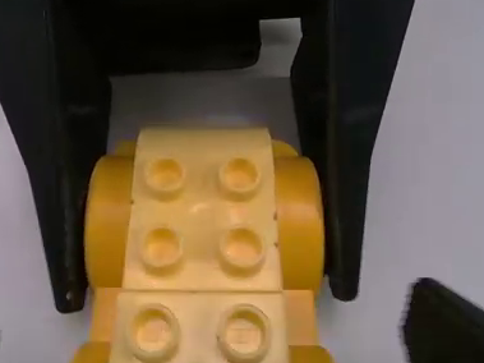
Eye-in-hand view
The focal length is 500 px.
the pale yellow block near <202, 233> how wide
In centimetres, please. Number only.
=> 3.0
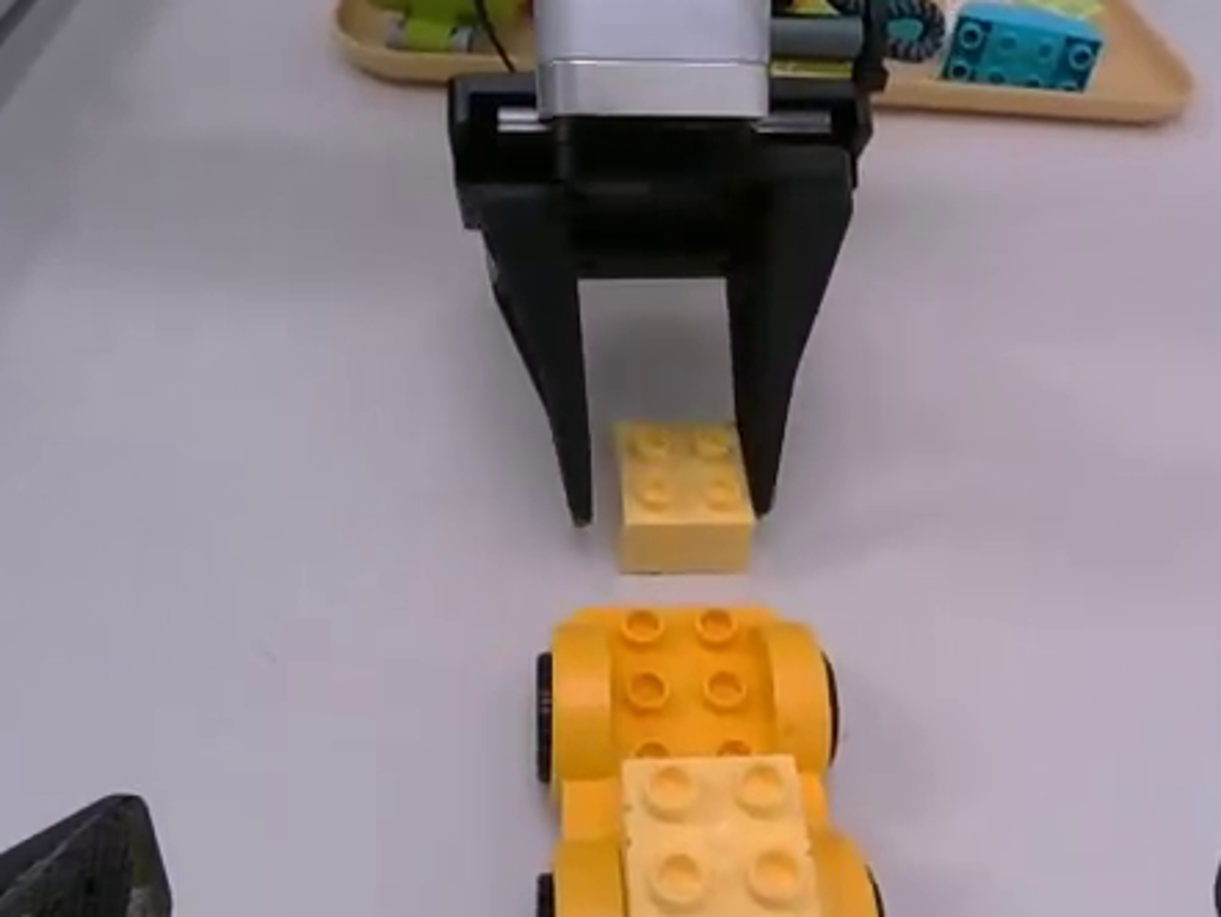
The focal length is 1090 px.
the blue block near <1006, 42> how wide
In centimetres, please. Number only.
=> 3.2
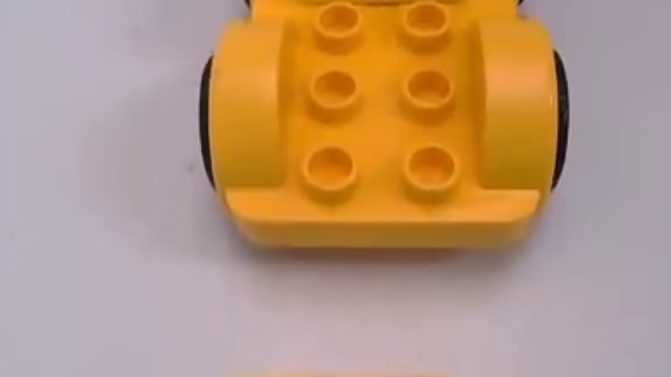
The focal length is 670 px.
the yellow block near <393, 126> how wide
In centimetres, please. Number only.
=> 5.5
